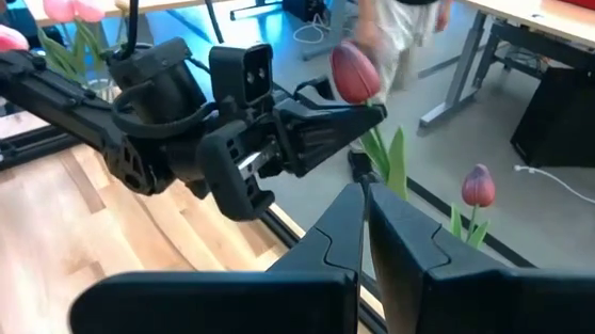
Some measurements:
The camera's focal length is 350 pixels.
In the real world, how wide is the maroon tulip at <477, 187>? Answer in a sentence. The span of the maroon tulip at <477, 187> from edge to edge is 3 centimeters.
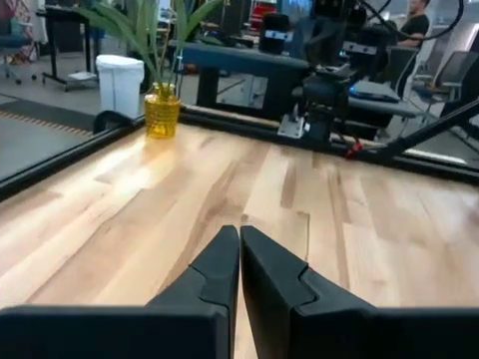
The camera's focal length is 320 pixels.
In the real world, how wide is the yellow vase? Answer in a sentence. The span of the yellow vase from edge to edge is 7 centimeters.
